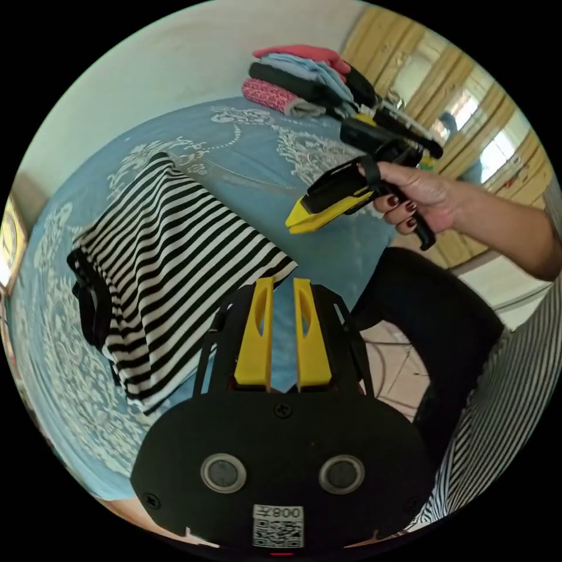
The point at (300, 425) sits 4 cm from the camera.
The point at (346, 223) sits 25 cm from the camera.
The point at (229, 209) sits 21 cm from the camera.
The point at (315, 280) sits 21 cm from the camera.
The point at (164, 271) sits 17 cm from the camera.
